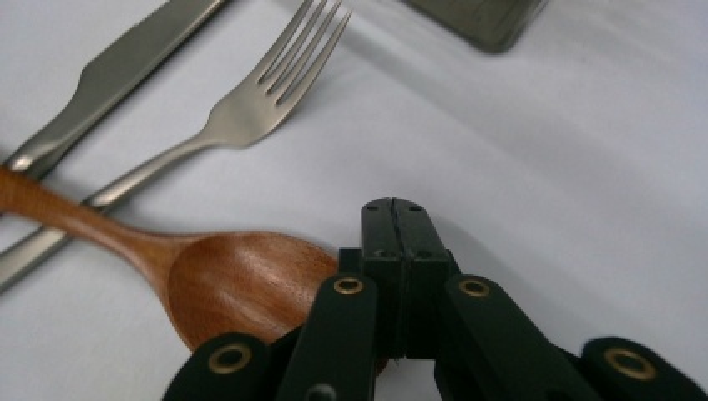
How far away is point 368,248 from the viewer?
0.258 ft

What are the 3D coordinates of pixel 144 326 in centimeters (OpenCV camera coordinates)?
(-6.5, 3.9, 11.1)

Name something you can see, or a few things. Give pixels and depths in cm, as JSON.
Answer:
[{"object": "knife", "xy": [107, 76], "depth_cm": 13.3}, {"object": "steel fork", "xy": [252, 109], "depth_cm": 13.1}, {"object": "wooden spoon", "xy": [234, 284], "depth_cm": 9.4}]

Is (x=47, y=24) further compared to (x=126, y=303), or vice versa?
(x=47, y=24)

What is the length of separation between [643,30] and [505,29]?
6.2cm

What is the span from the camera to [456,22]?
5.28 inches

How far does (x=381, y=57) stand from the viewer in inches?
5.44

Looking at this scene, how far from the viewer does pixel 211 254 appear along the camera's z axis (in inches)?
3.73

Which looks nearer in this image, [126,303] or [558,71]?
[126,303]

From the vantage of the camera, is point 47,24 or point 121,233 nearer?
point 121,233

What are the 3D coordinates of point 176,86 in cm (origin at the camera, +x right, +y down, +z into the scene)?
(-6.6, -4.3, 13.5)

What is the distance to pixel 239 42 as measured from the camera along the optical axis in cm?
14.0

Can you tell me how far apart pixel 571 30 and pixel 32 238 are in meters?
0.206

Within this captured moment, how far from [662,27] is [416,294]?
0.152m

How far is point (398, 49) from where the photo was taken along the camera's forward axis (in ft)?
0.456

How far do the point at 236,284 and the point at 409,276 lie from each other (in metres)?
0.046

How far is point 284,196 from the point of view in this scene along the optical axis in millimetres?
123

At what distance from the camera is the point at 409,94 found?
0.134 meters
